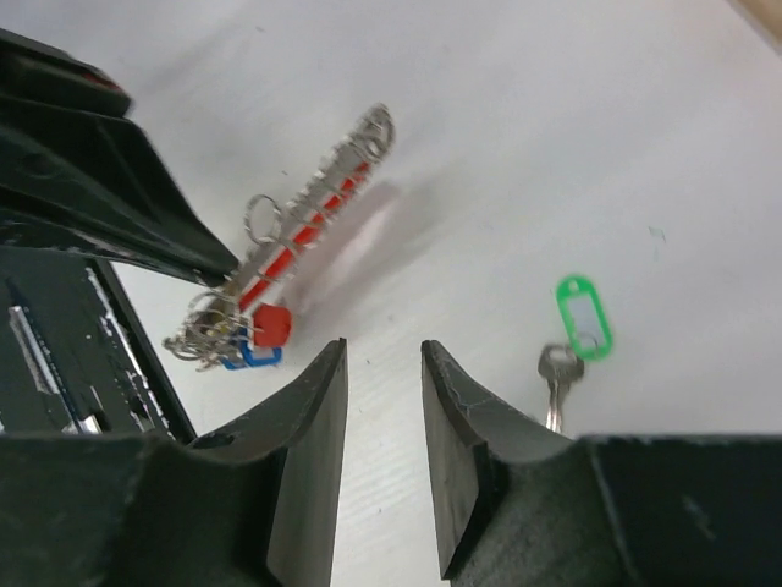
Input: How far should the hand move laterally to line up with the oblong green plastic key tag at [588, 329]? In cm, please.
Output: My estimate is 11.3 cm to the right.
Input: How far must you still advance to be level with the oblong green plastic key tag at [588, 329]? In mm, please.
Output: 72 mm.
